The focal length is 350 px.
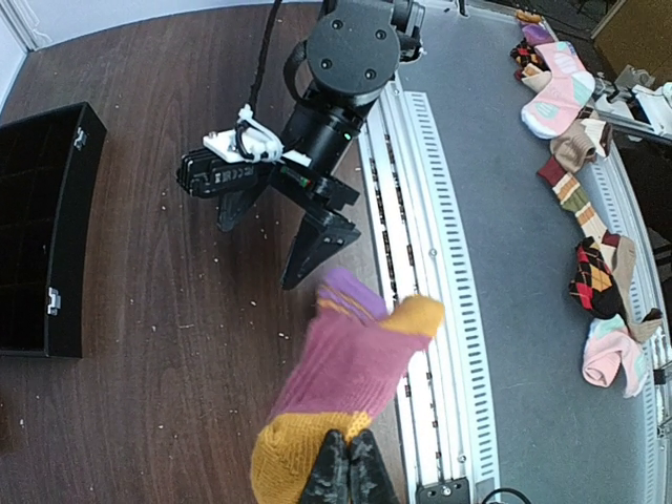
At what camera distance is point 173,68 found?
497 millimetres

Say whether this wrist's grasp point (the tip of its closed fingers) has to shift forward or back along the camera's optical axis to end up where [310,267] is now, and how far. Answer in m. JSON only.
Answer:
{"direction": "forward", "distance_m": 0.200}

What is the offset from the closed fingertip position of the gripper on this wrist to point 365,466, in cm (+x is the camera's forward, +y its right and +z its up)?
(-2.1, 0.4, 0.6)

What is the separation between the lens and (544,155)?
536mm

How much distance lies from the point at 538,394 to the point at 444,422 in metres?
0.15

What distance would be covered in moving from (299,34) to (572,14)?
10.130ft

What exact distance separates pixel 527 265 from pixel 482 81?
1.163 feet

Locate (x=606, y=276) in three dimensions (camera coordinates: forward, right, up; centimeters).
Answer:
(43.1, 39.2, -2.1)

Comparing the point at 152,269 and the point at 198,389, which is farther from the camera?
the point at 152,269

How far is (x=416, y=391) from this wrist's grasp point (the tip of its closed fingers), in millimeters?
343

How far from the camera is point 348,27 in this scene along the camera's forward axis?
17.9cm

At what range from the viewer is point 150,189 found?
43.5 centimetres

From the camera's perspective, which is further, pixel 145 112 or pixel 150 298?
pixel 145 112

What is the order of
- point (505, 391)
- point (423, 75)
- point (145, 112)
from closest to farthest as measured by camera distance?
point (505, 391), point (145, 112), point (423, 75)

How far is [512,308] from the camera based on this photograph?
0.45m

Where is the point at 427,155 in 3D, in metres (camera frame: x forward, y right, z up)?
(0.500, 0.123, 0.159)

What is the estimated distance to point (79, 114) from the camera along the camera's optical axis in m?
0.38

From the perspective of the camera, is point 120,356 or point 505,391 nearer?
point 120,356

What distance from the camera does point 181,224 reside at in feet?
1.40

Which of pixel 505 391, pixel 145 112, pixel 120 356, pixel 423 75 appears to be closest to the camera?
pixel 120 356

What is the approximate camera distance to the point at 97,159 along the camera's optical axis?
42.4 cm

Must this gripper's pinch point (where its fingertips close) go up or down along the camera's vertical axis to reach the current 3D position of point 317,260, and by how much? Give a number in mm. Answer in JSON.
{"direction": "up", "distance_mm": 55}

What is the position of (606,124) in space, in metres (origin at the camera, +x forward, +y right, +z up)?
(0.517, 0.503, 0.266)

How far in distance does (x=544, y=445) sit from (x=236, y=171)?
0.51 meters

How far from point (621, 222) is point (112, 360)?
0.86 m

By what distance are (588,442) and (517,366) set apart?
0.647 ft

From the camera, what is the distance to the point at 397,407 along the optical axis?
1.324 ft
